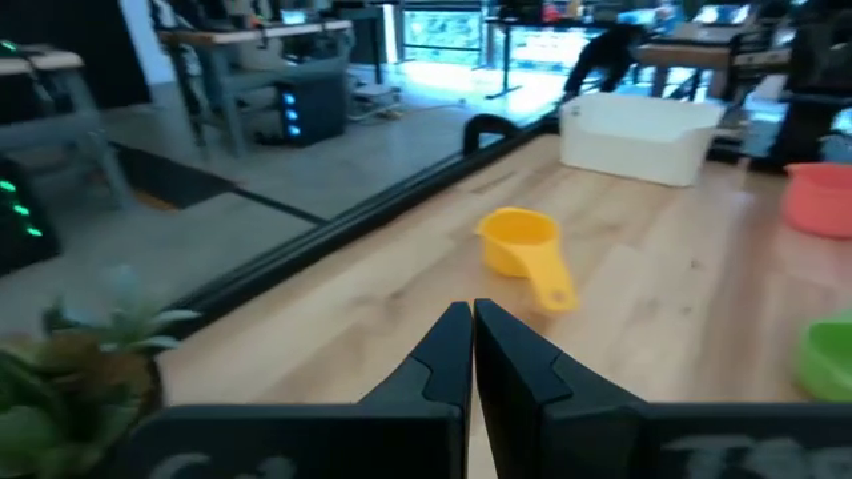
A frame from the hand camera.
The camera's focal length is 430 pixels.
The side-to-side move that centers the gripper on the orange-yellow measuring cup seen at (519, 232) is 77 millimetres to the right.
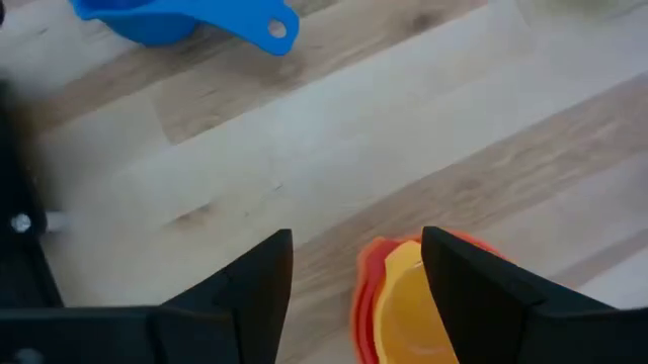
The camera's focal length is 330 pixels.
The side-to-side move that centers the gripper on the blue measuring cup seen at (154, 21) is 106 millimetres to the left.
